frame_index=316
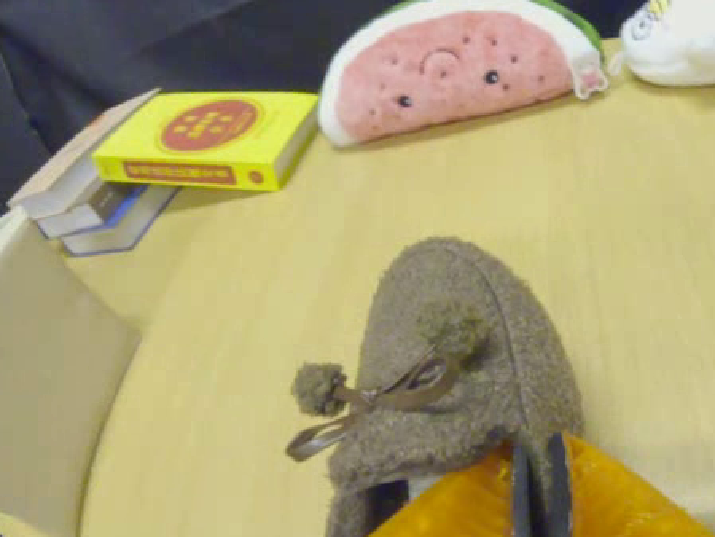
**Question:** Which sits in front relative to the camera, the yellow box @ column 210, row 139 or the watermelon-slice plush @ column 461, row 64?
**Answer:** the watermelon-slice plush

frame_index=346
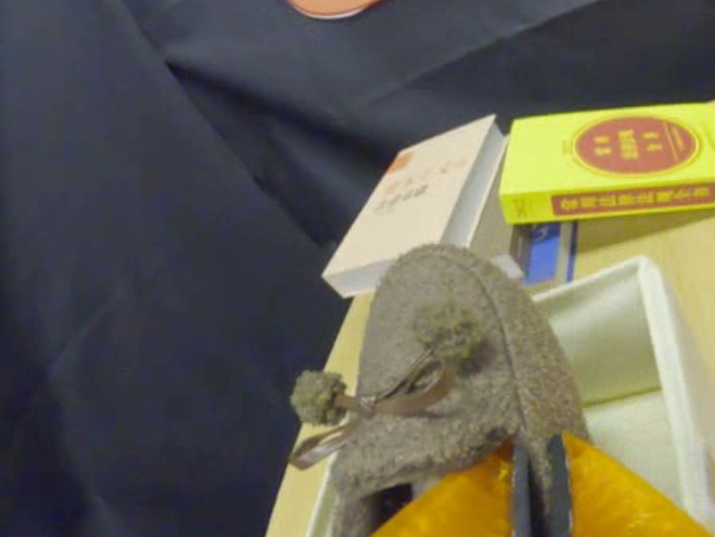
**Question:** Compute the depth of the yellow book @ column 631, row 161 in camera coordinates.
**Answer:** 0.44m

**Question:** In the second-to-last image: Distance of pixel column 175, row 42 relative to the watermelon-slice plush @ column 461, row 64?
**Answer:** 0.67m

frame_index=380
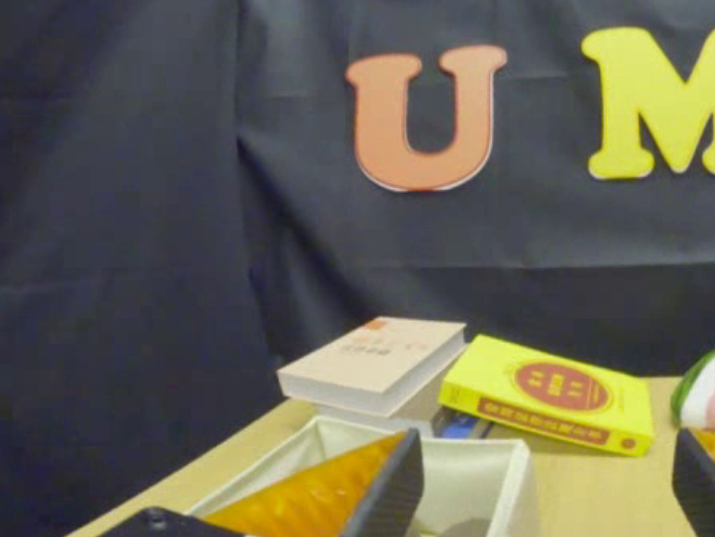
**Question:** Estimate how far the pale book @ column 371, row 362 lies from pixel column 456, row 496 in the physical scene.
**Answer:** 0.35m

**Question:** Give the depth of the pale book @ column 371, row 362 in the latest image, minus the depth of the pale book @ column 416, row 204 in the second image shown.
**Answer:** 0.11m

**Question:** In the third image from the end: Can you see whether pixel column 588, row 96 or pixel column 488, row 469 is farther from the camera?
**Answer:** pixel column 588, row 96

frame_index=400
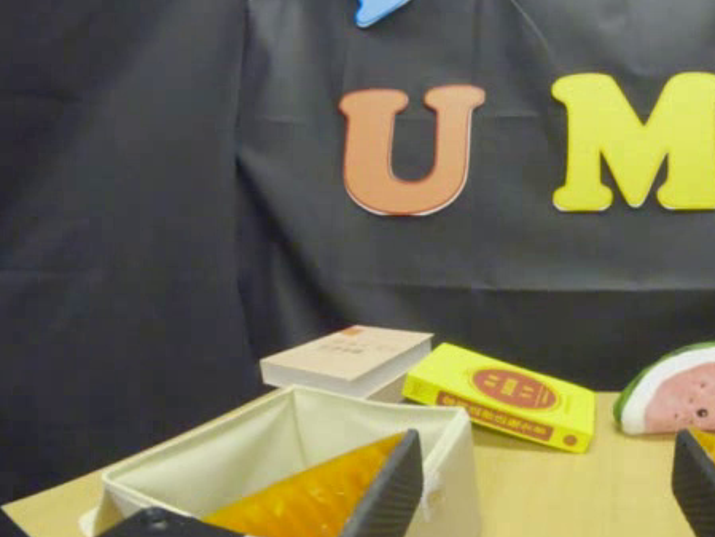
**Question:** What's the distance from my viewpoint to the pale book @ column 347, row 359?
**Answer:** 0.80m

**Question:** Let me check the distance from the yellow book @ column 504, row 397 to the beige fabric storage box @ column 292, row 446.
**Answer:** 0.31m

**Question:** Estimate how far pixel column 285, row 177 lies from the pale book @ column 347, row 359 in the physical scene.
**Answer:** 0.56m

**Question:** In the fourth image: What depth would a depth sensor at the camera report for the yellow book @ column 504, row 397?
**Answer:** 0.66m

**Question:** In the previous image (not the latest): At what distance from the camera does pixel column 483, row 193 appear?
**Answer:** 0.92m

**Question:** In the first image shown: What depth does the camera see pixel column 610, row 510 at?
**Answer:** 0.10m

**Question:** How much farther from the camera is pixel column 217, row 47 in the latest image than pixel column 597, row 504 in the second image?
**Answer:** 1.01m

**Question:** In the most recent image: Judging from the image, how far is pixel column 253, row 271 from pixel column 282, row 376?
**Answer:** 0.53m

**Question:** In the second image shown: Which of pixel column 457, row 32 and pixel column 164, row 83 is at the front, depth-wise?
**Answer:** pixel column 457, row 32

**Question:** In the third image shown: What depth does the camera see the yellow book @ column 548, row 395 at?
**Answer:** 0.58m

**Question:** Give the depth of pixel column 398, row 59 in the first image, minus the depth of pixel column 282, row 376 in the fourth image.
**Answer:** -0.28m

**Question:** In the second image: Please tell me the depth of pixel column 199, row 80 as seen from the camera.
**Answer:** 0.91m

